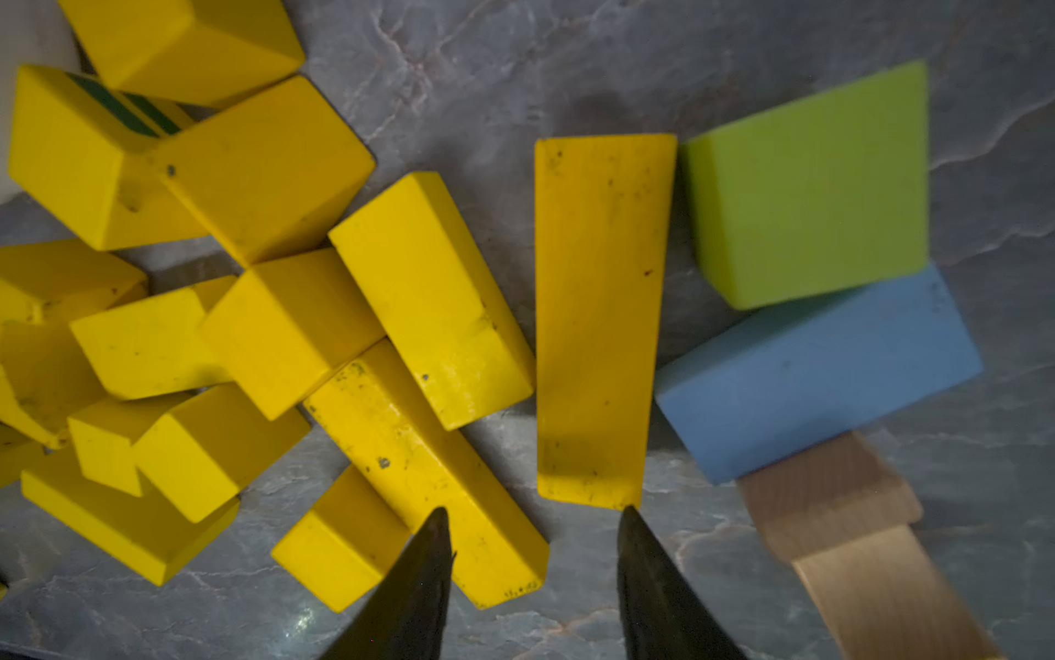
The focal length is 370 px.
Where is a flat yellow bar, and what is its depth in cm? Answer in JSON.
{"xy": [600, 320], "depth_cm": 8.9}
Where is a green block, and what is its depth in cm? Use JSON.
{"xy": [810, 190], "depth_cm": 6.0}
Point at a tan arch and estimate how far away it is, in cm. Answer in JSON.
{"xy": [838, 514], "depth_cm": 7.7}
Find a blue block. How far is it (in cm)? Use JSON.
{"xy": [815, 370], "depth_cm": 8.3}
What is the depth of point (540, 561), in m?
0.12
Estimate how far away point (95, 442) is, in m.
0.13
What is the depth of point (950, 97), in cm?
7.6
